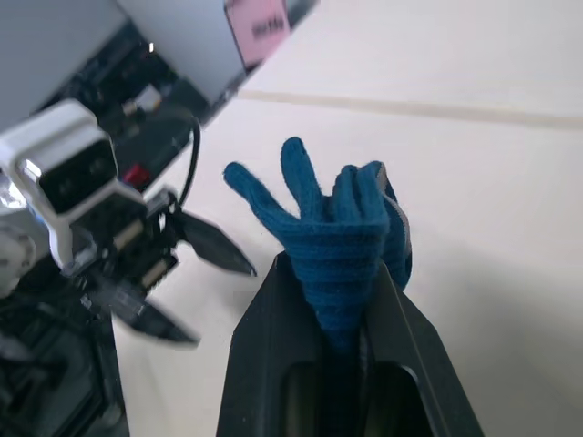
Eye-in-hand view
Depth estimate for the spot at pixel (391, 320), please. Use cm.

6.3 centimetres, roughly.

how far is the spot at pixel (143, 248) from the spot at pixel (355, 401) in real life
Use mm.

About 197 millimetres, straight-line.

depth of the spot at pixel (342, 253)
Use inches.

About 2.4 inches.

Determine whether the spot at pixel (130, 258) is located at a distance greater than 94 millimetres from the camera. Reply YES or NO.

YES

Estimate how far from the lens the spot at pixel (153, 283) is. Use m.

The depth is 0.230 metres.

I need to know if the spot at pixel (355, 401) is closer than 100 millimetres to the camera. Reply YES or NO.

YES

